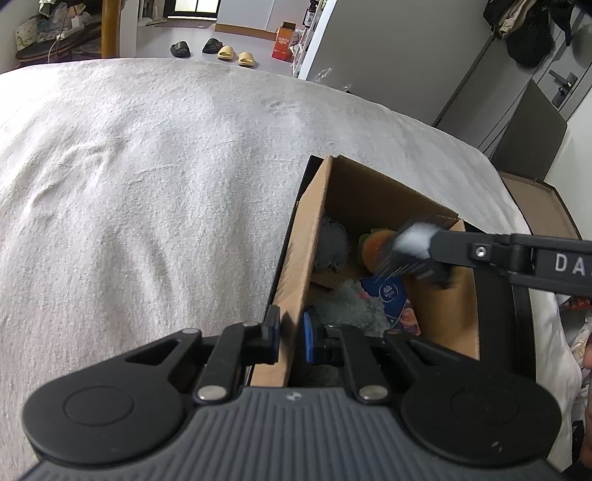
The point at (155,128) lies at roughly 327 mm from the camera.
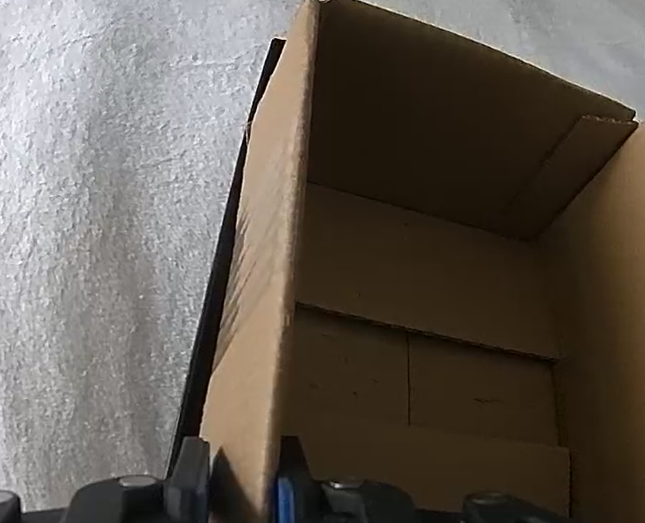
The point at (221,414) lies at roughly 148 mm from the camera.
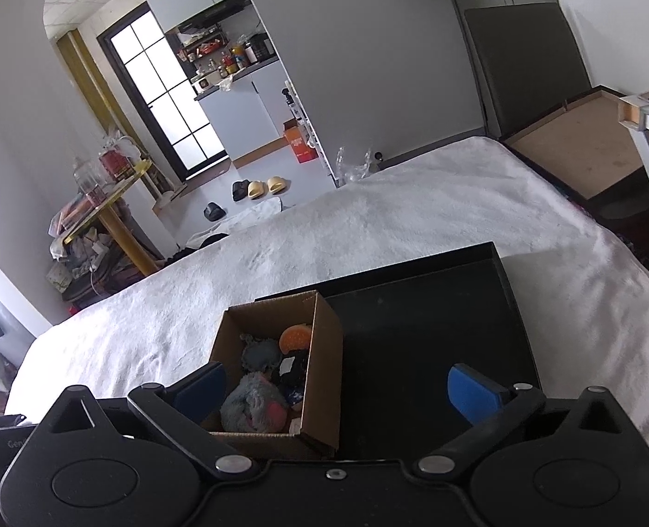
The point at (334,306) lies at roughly 518 mm from the camera.
